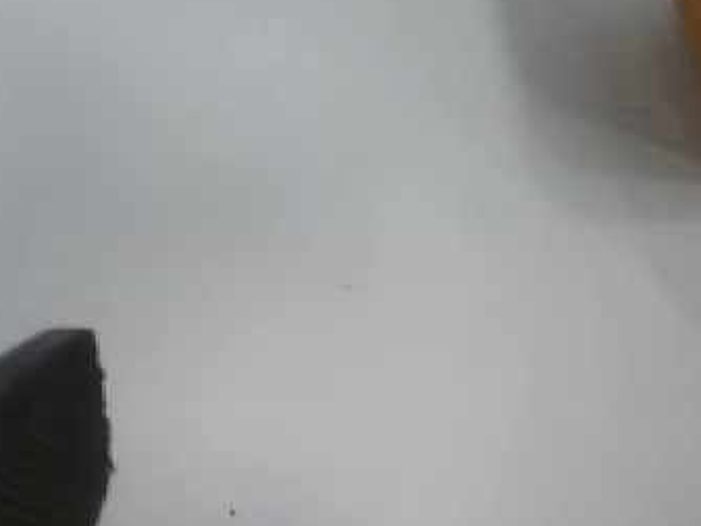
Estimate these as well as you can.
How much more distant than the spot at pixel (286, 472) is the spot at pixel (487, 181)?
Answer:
Approx. 6.9cm.
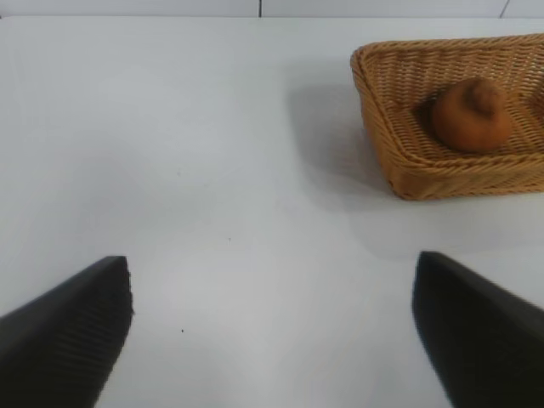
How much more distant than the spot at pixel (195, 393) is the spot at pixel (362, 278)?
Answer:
Approx. 7.0cm.
